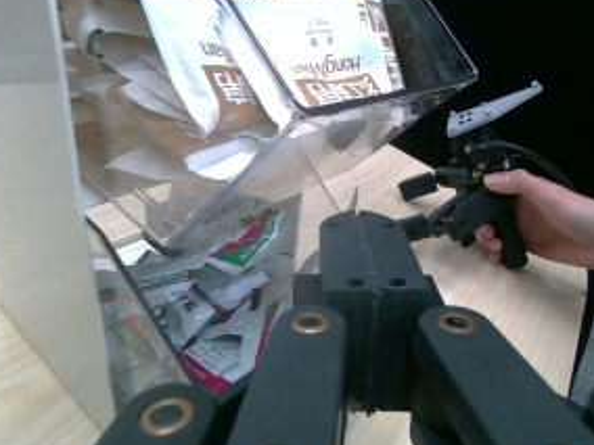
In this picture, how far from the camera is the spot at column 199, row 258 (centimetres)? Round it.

24 cm

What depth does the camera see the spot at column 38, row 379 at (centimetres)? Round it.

24 cm

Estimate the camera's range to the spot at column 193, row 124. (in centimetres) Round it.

14 cm

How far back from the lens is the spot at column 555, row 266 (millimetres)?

489 mm

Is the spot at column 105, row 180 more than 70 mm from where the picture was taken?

yes

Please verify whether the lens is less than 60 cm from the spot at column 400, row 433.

yes

